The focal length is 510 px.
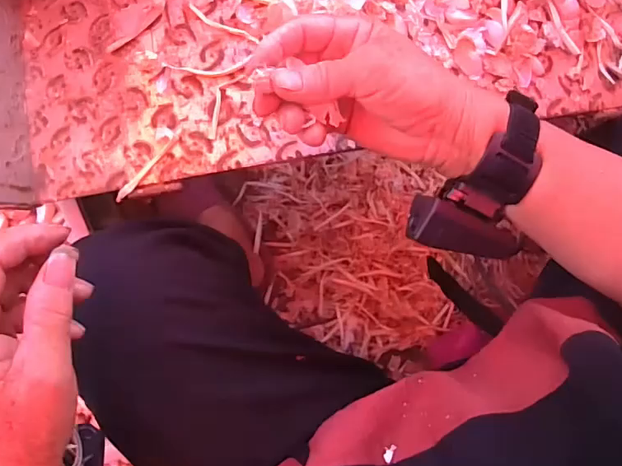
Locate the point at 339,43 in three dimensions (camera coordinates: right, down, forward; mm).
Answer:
(18, -109, 279)

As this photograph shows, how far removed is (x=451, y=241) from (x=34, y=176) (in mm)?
348

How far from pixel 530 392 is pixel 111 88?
1.309 ft

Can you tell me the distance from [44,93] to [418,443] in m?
0.414

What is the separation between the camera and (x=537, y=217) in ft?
0.943

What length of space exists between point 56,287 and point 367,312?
574 mm

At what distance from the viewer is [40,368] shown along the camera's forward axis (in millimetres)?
183

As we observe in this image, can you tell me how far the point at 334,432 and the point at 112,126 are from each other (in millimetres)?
301

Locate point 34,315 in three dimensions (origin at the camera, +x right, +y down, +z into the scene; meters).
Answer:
(-0.116, 0.038, 0.192)

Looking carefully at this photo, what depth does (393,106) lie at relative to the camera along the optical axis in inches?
10.44

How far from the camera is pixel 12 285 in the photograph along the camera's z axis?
22.8 centimetres

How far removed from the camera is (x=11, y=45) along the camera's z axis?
14.83 inches

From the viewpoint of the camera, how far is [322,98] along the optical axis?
0.271m

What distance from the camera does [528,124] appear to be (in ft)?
0.897

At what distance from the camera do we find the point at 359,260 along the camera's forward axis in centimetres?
71.7

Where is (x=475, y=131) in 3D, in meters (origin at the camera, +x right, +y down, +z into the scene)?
(0.094, -0.055, 0.273)

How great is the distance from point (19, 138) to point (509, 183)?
386mm

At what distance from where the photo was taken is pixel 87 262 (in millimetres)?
333
